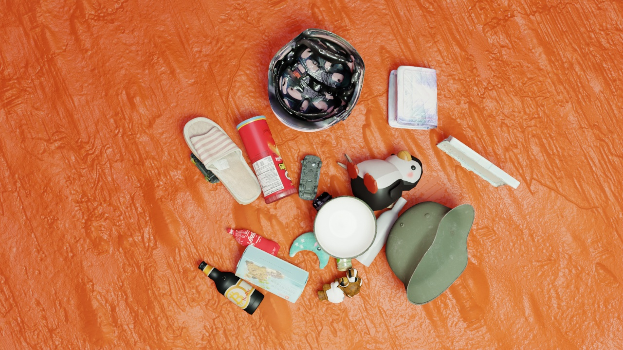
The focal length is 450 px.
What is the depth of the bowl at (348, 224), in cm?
109.5
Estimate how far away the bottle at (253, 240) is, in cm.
115.1
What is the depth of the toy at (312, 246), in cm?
116.0
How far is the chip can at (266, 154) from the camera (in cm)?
114.7
